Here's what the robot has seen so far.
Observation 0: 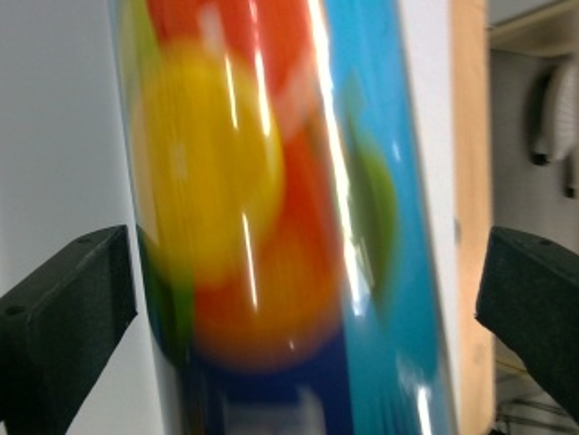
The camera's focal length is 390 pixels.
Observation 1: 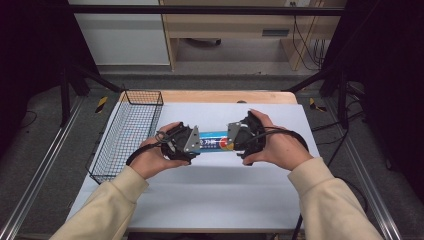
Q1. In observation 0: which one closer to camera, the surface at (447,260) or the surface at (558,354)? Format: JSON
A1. {"answer": "surface at (558,354)"}

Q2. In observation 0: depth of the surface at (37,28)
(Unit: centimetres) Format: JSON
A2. {"answer_cm": 18.8}

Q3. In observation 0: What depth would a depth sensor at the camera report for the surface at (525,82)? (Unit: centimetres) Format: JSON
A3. {"answer_cm": 157.7}

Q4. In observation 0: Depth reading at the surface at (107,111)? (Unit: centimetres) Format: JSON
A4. {"answer_cm": 20.8}

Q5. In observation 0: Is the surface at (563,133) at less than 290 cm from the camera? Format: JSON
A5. {"answer": true}

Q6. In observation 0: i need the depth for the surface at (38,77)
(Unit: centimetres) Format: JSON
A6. {"answer_cm": 19.0}

